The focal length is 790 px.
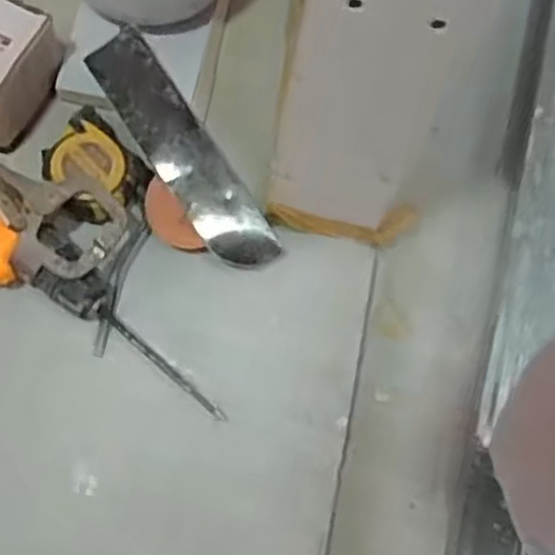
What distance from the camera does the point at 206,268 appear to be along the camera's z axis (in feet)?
2.085

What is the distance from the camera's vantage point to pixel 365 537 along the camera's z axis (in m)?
0.594

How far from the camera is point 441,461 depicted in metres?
0.625

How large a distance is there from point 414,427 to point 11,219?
0.349 meters

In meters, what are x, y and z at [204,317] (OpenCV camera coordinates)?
(-0.059, 0.032, 0.621)

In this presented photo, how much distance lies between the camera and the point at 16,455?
0.574m

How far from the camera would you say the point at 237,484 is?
580 mm

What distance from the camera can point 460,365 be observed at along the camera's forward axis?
655 mm

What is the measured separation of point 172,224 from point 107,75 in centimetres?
12.6

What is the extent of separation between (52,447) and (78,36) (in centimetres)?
34.5

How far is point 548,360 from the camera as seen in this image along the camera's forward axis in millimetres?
393

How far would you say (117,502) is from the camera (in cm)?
56.6

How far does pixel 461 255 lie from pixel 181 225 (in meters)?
0.236

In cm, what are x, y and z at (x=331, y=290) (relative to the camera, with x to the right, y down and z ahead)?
(4.2, 1.1, 65.9)

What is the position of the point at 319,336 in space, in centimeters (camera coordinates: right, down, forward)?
(3.2, 4.8, 64.3)

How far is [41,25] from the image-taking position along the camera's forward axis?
607 mm

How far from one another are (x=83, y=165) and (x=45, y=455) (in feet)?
0.746
